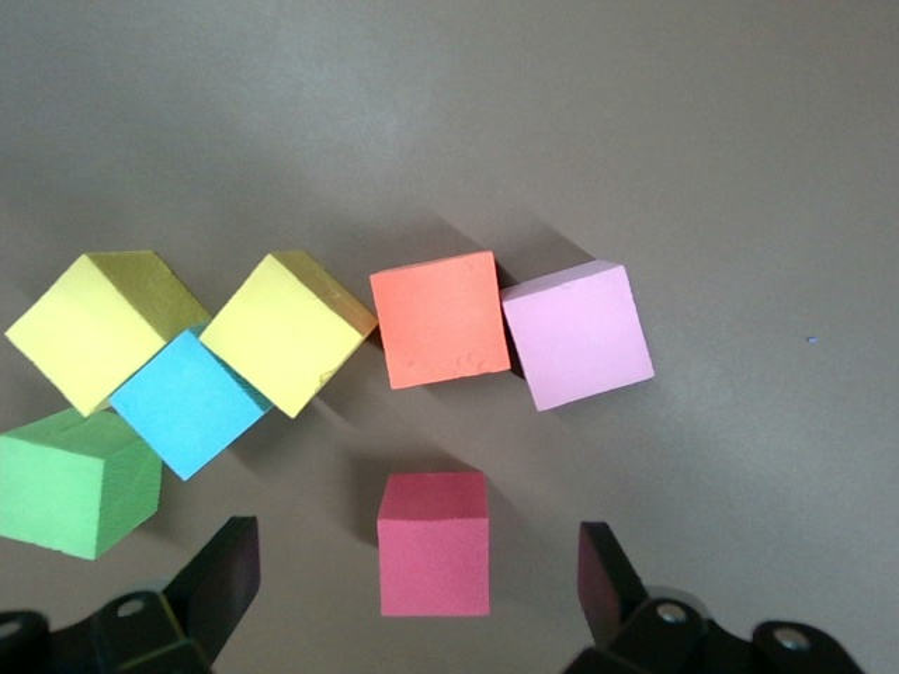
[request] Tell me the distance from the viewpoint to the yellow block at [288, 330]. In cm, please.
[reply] Roughly 27.5 cm from the viewpoint.
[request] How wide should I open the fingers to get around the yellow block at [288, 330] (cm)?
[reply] Around 6.3 cm, I'd say.
